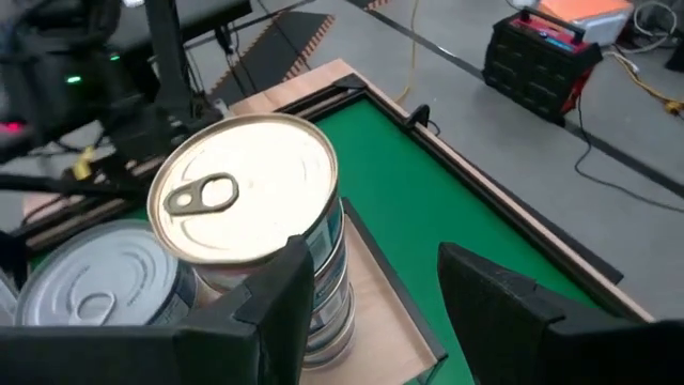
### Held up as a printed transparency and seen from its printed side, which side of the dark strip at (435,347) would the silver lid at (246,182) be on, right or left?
Left.

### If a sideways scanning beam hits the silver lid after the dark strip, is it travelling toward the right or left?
Left.

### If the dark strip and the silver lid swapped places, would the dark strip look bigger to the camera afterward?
Yes.

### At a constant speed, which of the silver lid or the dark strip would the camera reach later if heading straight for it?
The dark strip.

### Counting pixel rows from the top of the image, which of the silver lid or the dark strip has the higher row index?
The dark strip.

